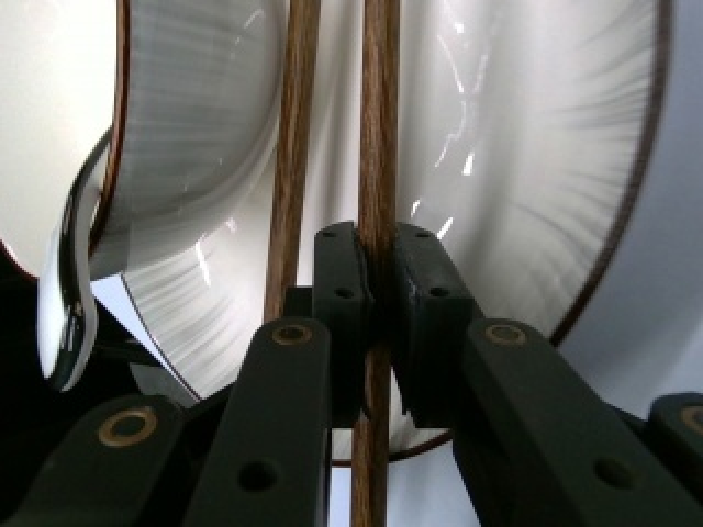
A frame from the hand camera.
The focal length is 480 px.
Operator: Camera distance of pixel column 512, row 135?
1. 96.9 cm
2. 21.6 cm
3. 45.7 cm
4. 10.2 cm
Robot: 4. 10.2 cm
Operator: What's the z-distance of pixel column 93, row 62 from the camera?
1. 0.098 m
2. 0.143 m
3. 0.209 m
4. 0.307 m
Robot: 2. 0.143 m
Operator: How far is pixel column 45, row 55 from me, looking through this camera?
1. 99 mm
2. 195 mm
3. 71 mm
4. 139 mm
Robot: 4. 139 mm
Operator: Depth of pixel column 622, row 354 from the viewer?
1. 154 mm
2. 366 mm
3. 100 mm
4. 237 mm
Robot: 3. 100 mm
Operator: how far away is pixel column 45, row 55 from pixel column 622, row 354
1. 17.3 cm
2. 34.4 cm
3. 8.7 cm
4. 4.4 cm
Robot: 1. 17.3 cm
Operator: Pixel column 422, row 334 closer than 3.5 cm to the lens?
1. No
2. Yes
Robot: 1. No
